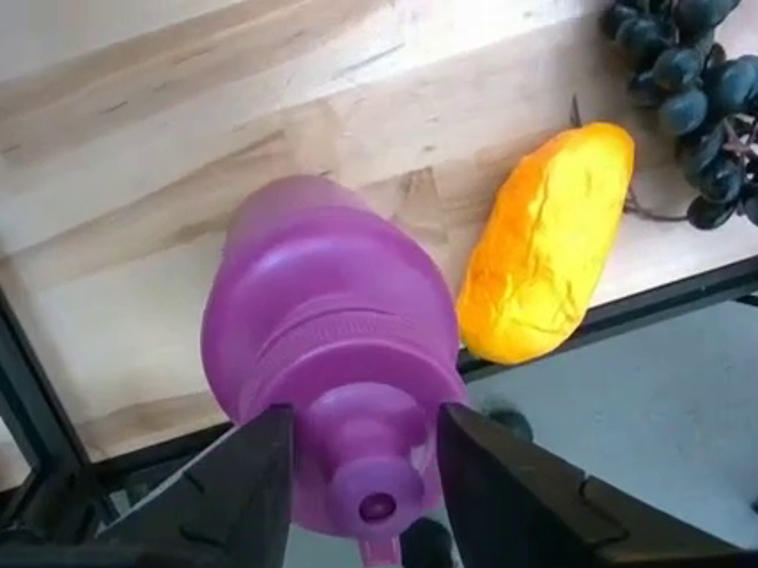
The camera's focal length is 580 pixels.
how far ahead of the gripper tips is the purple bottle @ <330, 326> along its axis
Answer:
The purple bottle @ <330, 326> is 1.1 cm ahead.
